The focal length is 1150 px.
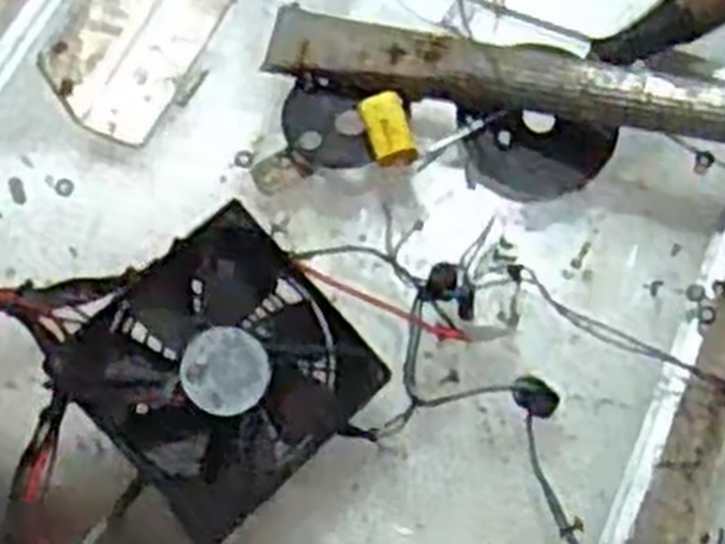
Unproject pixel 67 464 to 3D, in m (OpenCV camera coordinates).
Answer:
(-0.116, 0.077, 0.474)

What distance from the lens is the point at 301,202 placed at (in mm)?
519

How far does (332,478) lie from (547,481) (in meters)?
0.086

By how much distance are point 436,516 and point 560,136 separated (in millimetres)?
175

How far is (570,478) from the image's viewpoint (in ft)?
1.487

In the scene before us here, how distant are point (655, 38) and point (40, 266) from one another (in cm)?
28.9

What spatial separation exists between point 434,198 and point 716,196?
0.411ft

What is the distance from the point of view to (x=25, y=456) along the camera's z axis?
46.6 cm

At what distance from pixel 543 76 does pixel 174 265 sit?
0.566 feet

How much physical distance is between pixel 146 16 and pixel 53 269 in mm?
127

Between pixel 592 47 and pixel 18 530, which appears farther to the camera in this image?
pixel 592 47

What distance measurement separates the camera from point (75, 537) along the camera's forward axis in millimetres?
462

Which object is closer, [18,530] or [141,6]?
[18,530]

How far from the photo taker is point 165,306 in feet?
1.438

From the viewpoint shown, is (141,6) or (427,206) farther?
(141,6)

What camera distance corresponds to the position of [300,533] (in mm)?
458

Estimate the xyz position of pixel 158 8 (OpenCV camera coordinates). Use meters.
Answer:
(-0.093, -0.123, 0.551)

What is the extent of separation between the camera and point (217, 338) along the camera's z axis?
0.437 metres

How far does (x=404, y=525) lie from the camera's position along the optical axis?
1.492 feet

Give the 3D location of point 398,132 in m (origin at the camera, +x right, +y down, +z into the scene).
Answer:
(0.016, -0.060, 0.497)

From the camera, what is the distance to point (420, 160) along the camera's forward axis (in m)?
0.504
